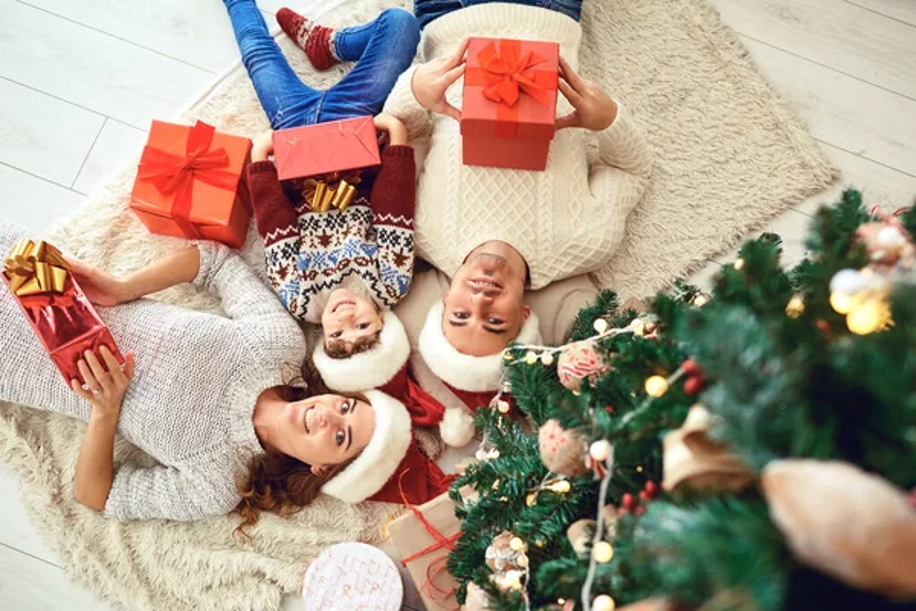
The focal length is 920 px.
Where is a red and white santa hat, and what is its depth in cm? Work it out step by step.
Position in the image: (464, 373)
Edges: (443, 304), (452, 445)
Apparent size = √((452 − 443)² + (445 − 304)²) = 141 px
True size ≈ 27.5 cm
Distance = focal length × true size ÷ apparent size = 920 × 27.5 ÷ 141 = 179.4 cm
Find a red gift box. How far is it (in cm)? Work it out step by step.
Position in the image: (509, 103)
Edges: (503, 167), (516, 40)
Apparent size = √((516 − 503)² + (167 − 40)²) = 128 px
True size ≈ 23.5 cm
Distance = focal length × true size ÷ apparent size = 920 × 23.5 ÷ 128 = 168.9 cm
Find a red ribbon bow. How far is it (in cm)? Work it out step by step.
Position in the image: (187, 173)
Edges: (170, 213), (211, 126)
Apparent size = √((211 − 170)² + (213 − 126)²) = 96 px
True size ≈ 19.5 cm
Distance = focal length × true size ÷ apparent size = 920 × 19.5 ÷ 96 = 186.9 cm
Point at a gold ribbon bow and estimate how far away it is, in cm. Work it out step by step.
Position in the image: (330, 193)
Edges: (303, 196), (358, 184)
Apparent size = √((358 − 303)² + (196 − 184)²) = 56 px
True size ≈ 11.6 cm
Distance = focal length × true size ÷ apparent size = 920 × 11.6 ÷ 56 = 190.6 cm
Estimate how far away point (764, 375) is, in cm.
95.0
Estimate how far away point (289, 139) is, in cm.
187.6
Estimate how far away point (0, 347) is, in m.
1.798
